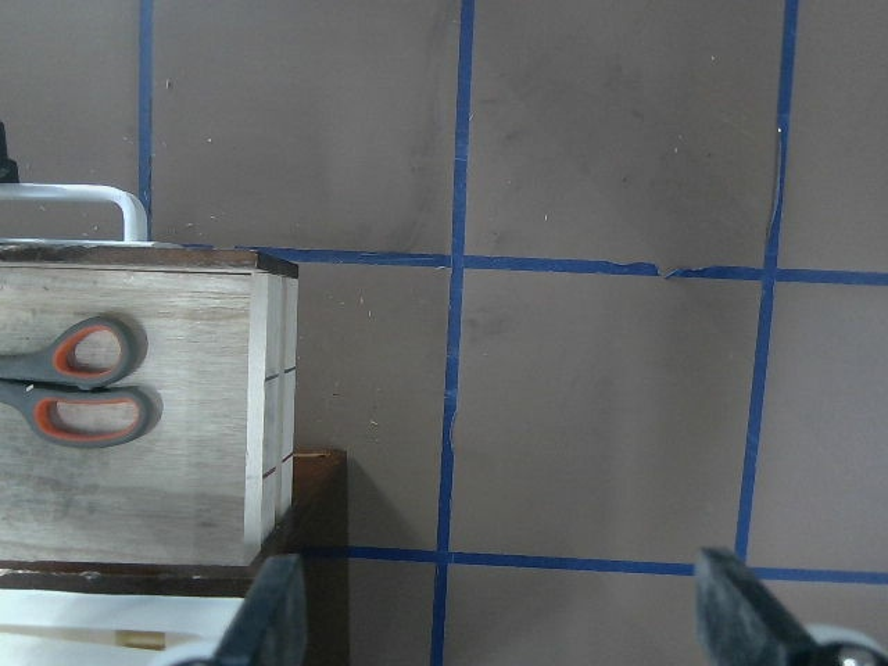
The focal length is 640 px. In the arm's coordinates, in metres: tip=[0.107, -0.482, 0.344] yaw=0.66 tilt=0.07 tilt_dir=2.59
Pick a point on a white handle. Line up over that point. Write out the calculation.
White handle: pixel (131, 207)
Where the gripper would land: (476, 389)
Offset right in the picture ≈ -0.189 m
Offset up in the picture ≈ 0.122 m
Picture right, in the arm's axes = (cos(yaw), sin(yaw)) = (cos(0.66), sin(0.66)) = (0.790, 0.613)
Picture up, in the arm's axes = (-sin(yaw), cos(yaw)) = (-0.613, 0.790)
Move = offset right · picture right + offset up · picture up = -0.189 · (0.790, 0.613) + 0.122 · (-0.613, 0.790) = (-0.224, -0.019) m
Goal = tip + move = (0.107, -0.482) + (-0.224, -0.019) = (-0.117, -0.501) m
Distance to move = √((-0.224)² + (-0.019)²) = 0.225 m
Lined up before the move (within 0.02 m)? 0.225 ≥ 0.02, so no
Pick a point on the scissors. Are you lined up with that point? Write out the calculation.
Scissors: pixel (45, 382)
Where the gripper would land: (476, 389)
Offset right in the picture ≈ -0.258 m
Offset up in the picture ≈ 0.024 m
Picture right, in the arm's axes = (cos(yaw), sin(yaw)) = (cos(0.66), sin(0.66)) = (0.790, 0.613)
Picture up, in the arm's axes = (-sin(yaw), cos(yaw)) = (-0.613, 0.790)
Move = offset right · picture right + offset up · picture up = -0.258 · (0.790, 0.613) + 0.024 · (-0.613, 0.790) = (-0.219, -0.139) m
Goal = tip + move = (0.107, -0.482) + (-0.219, -0.139) = (-0.112, -0.621) m
Distance to move = √((-0.219)² + (-0.139)²) = 0.259 m
Lined up (within 0.02 m)? 0.259 ≥ 0.02, so no
